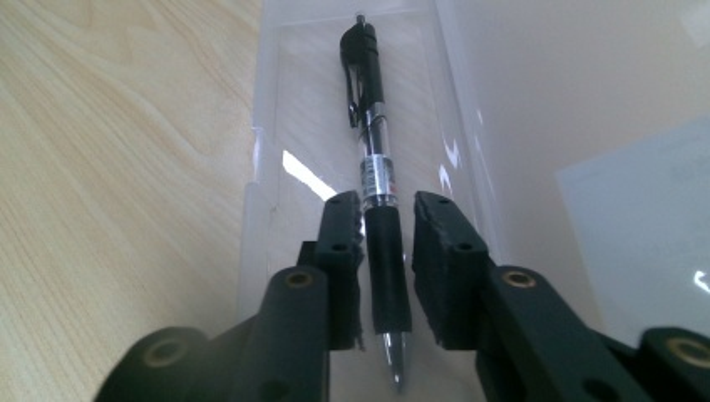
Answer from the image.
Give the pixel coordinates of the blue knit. This image doesn't seem to have a blue knit in it.
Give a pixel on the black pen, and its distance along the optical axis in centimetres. (x=374, y=159), 11 centimetres
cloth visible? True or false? false
